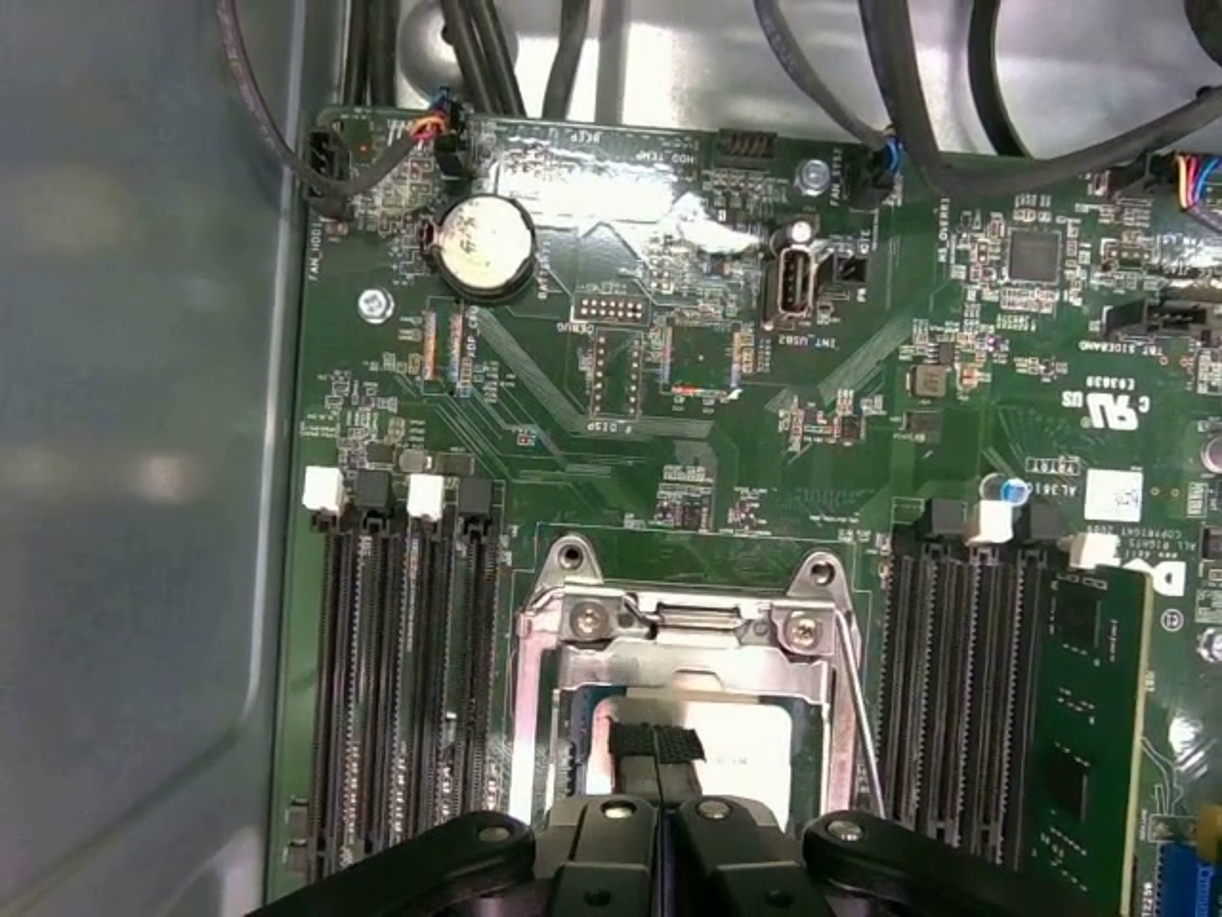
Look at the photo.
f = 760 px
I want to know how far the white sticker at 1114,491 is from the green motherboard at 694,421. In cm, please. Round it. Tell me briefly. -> Close to 10 cm.
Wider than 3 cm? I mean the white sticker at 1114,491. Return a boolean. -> False
